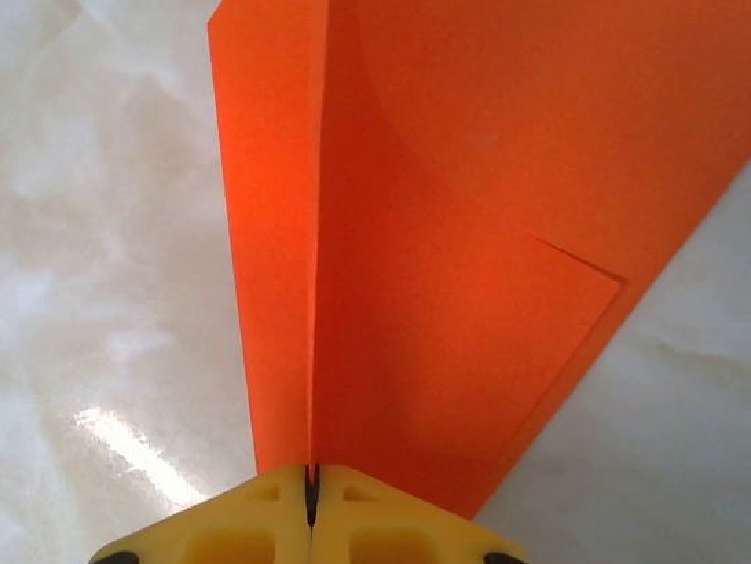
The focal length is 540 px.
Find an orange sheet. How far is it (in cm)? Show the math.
Pixel: (477, 146)
Endpoints: (231, 234), (688, 234)
Apparent size = 688 − 231 = 457 px
Physical size ≈ 8.0 cm
Depth = focal length × physical size ÷ apparent size = 540 × 8.0 ÷ 457 = 9.5 cm
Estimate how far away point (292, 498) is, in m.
0.08
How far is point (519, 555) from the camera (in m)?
0.06
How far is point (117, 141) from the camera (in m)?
0.12
